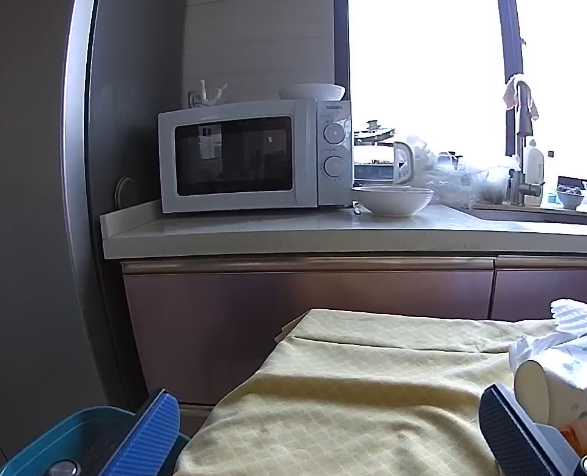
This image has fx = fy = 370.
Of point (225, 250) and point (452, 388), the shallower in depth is point (452, 388).
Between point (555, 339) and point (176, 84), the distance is 117.5 cm.
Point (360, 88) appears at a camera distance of 125.0 cm.
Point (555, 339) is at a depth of 25.3 cm.
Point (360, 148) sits 112.9 cm from the camera.
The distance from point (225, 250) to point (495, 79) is 121.5 cm.
